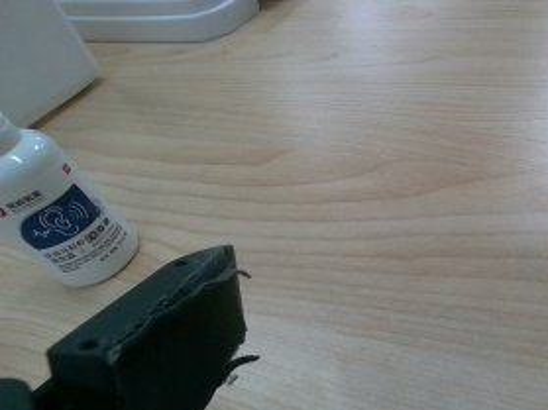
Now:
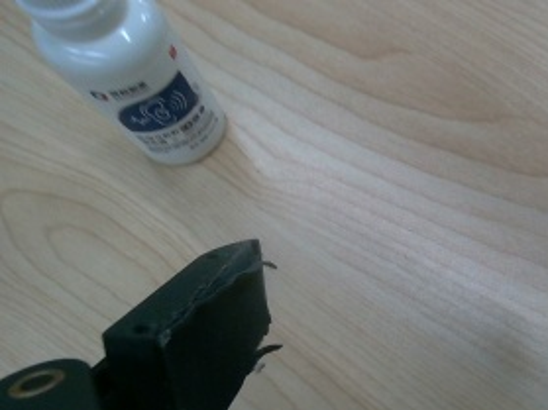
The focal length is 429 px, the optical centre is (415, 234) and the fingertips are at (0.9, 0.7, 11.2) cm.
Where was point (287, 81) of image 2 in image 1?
[193, 198]
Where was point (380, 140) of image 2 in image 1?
[277, 212]
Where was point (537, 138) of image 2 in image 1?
[414, 169]
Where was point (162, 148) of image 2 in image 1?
[71, 263]
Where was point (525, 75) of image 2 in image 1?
[393, 135]
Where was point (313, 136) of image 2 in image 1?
[217, 227]
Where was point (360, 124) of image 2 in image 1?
[259, 207]
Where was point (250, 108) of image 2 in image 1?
[161, 225]
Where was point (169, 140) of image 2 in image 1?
[77, 252]
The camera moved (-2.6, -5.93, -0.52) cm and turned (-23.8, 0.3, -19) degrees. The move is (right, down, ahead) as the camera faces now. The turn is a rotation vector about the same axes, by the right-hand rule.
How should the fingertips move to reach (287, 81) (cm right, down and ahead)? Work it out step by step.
In image 1: (193, 198)
Lens distortion: small
Corrected for the turn = (193, 198) rotated by (23.8, -0.3, 19) degrees = (212, -87)
Parallax in y = -87 - 81 = -168 px
Pixels from centre = -87 - 234 = -321 px
Depth = (focal length * move down - pixels from centre * move ahead) / parallax = (429 * (-5.93) - (-321) * (-0.52)) / (-168) = (-2543.97 - 166.92) / (-168) = -2710.89 / (-168) = 16.1 cm
Right of the camera = (x - centre x) * depth / focal length = (287 - 415) * 16.1 / 429 = -4.8 cm
Down from the camera = (y - centre y) * depth / focal length = (81 - 234) * 16.1 / 429 = -5.7 cm
From the fingertips = (right, down, depth) - fingertips = (-4.8, -5.7, 16.1) - (0.9, 0.7, 11.2) = (-5.7, -6.4, 4.9) cm
If I closed now, would that point be between the fingertips? no
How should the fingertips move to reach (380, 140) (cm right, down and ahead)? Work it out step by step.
In image 1: (277, 212)
Lens distortion: small
Corrected for the turn = (277, 212) rotated by (23.8, -0.3, 19) degrees = (304, -33)
Parallax in y = -33 - 140 = -173 px
Pixels from centre = -33 - 234 = -267 px
Depth = (focal length * move down - pixels from centre * move ahead) / parallax = (429 * (-5.93) - (-267) * (-0.52)) / (-173) = (-2543.97 - 138.84) / (-173) = -2682.81 / (-173) = 15.5 cm
Right of the camera = (x - centre x) * depth / focal length = (380 - 415) * 15.5 / 429 = -1.3 cm
Down from the camera = (y - centre y) * depth / focal length = (140 - 234) * 15.5 / 429 = -3.4 cm
From the fingertips = (right, down, depth) - fingertips = (-1.3, -3.4, 15.5) - (0.9, 0.7, 11.2) = (-2.2, -4.1, 4.3) cm
If I closed now, would that point be between the fingertips? no
